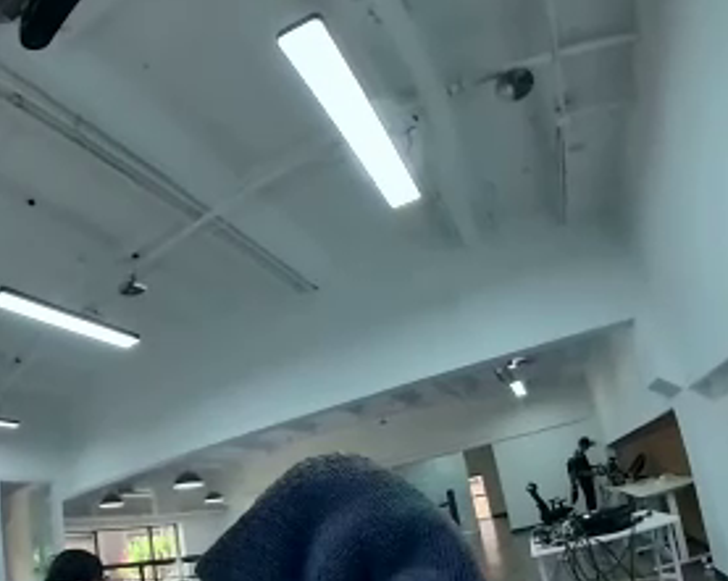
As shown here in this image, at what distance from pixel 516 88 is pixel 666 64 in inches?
28.83

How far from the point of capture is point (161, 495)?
5552mm

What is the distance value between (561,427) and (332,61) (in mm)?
4981

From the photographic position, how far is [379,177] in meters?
2.306

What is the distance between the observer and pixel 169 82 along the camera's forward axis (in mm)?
2300

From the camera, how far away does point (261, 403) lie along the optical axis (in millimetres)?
3913

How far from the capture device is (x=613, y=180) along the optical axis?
2.777 m

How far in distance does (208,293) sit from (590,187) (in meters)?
3.657

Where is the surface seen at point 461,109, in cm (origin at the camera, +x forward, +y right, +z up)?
(251.5, 57.2, 117.9)

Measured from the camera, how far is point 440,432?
5357 millimetres

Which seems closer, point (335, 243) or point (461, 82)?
point (461, 82)

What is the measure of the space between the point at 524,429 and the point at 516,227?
293.1 centimetres

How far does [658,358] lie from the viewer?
7.775 feet

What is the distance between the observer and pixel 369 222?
3527 millimetres

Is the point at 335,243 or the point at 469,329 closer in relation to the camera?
the point at 469,329

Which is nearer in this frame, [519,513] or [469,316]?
[469,316]

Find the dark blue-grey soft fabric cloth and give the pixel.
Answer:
(337, 534)

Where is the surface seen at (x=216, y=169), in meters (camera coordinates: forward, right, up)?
(2.907, -1.039, 0.872)
